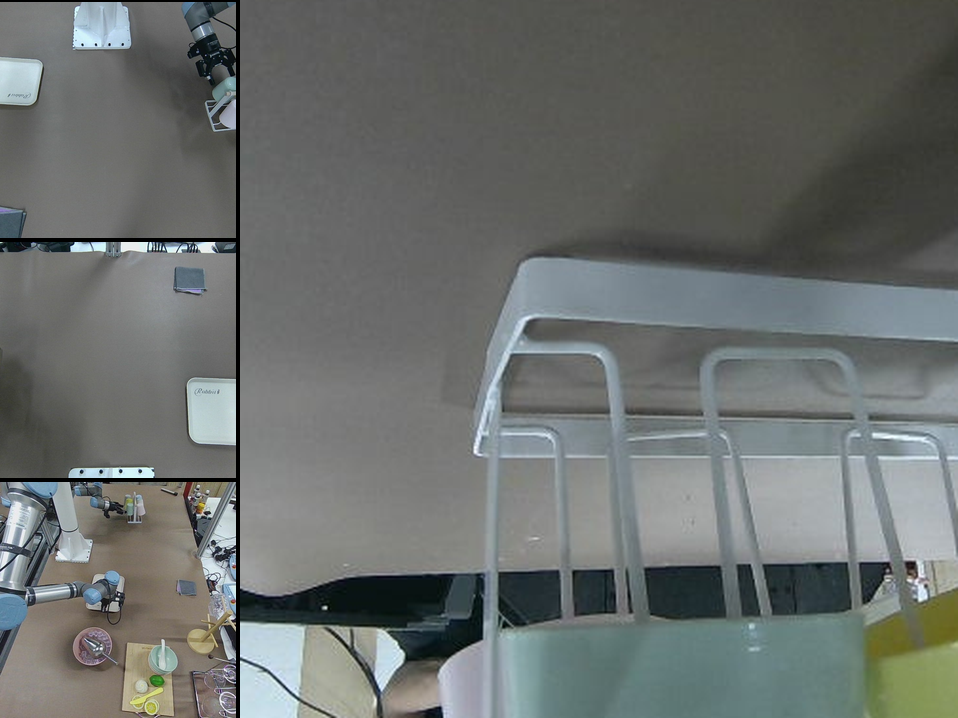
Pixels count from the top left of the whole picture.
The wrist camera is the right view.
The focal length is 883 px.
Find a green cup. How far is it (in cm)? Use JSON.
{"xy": [692, 693], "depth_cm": 15.0}
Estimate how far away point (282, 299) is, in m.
0.210
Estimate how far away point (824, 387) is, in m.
0.305
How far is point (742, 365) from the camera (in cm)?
27.7
